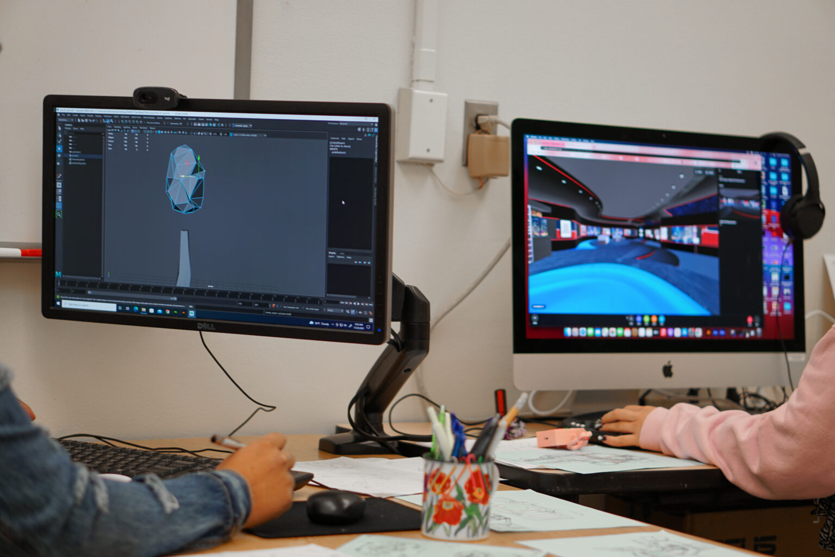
(1) How far is it from the black keyboard at (147, 462) over to the paper with sketch at (541, 513)? Measure in cm. Number only.
Solution: 50
(2) Is the paper with sketch at (541, 513) nearer to the camera than the point at (117, 221), or the other way round?
Solution: paper with sketch at (541, 513)
(3) Quick one: depth of the black keyboard at (147, 462)? Measure in cm. Number only.
Solution: 147
(4) Quick one: depth of the point at (313, 357)? Measure in cm. Number only.
Solution: 198
(5) I want to know how far the point at (586, 375) is from the camera. Measure in cm. Number only.
Solution: 194
